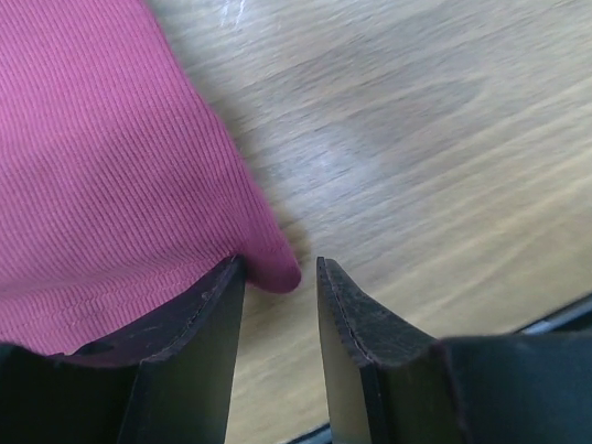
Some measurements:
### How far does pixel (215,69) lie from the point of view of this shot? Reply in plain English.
Depth: 5.5 in.

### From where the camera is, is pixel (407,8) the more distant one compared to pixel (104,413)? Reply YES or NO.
YES.

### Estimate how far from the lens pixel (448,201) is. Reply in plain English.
That's 6.7 in.

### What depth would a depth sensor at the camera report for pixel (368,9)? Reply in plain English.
It's roughly 5.6 in from the lens.

